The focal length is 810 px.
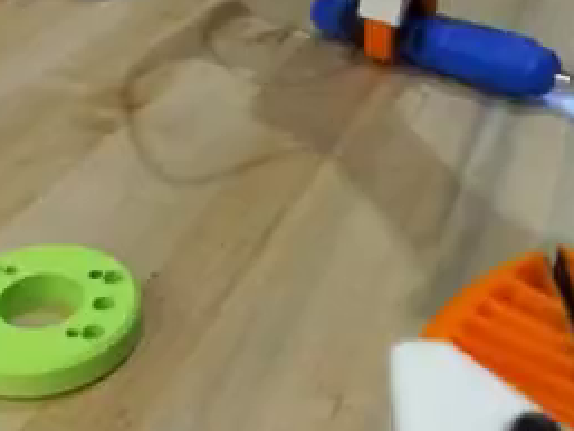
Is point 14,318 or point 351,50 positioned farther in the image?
point 351,50

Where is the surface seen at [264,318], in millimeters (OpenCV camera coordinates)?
(-11, 51, 406)

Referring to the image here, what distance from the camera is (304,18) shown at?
2.334 ft

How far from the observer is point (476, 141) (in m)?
0.557

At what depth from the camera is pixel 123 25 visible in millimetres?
684

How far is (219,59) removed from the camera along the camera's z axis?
64.2 centimetres

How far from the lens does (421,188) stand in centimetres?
50.5

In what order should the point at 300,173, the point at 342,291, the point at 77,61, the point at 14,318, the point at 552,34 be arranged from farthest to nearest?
the point at 552,34
the point at 77,61
the point at 300,173
the point at 342,291
the point at 14,318

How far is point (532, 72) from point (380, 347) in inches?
11.64

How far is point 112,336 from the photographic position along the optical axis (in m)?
0.367

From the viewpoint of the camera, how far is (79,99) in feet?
1.899

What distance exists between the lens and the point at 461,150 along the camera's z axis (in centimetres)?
54.5

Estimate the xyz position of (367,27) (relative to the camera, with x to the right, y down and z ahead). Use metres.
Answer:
(0.061, -0.140, 0.611)

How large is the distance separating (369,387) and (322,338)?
38mm

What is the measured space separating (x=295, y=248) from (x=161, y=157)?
12.3 cm

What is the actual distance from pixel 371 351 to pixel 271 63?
1.032 feet

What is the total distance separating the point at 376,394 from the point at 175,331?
0.335 ft

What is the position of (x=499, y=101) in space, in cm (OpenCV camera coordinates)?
(16.0, -8.6, 60.5)

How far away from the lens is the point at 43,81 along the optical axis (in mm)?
598

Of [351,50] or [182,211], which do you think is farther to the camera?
[351,50]

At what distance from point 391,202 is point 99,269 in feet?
0.596

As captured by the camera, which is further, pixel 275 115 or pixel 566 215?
pixel 275 115

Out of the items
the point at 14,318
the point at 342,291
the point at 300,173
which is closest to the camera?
the point at 14,318
